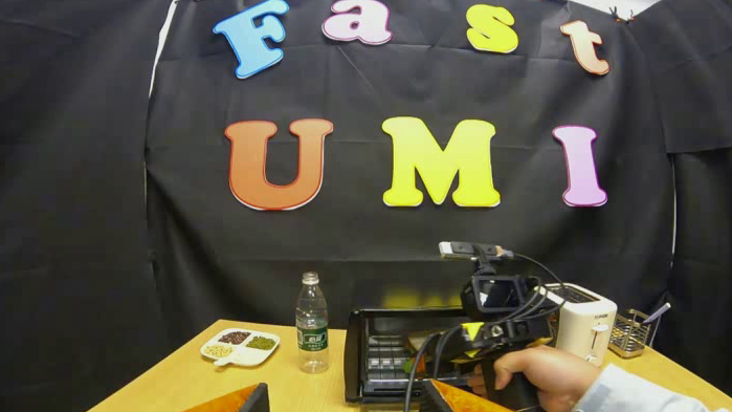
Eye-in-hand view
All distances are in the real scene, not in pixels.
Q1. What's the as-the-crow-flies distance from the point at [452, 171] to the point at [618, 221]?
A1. roughly 565 mm

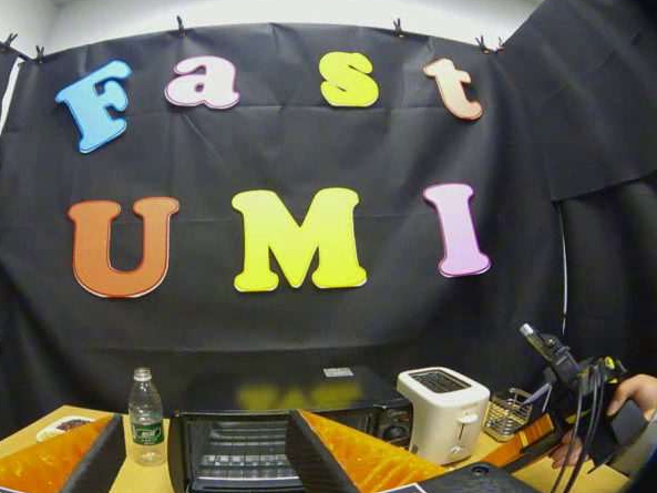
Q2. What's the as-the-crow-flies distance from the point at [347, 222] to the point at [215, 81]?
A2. roughly 601 mm

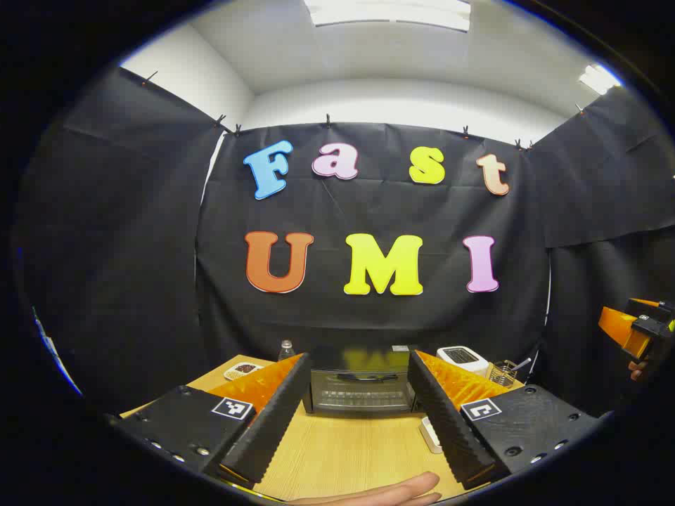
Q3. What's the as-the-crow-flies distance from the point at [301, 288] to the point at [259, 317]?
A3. roughly 239 mm

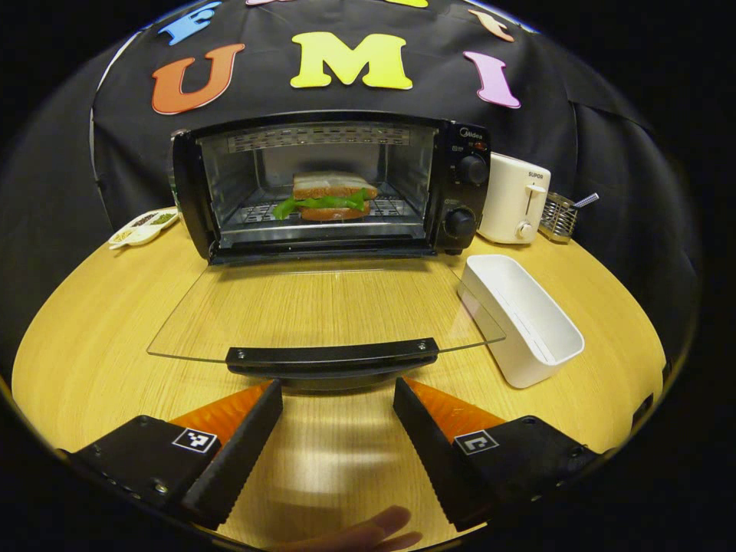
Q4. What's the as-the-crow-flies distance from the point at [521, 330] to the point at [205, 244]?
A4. roughly 320 mm

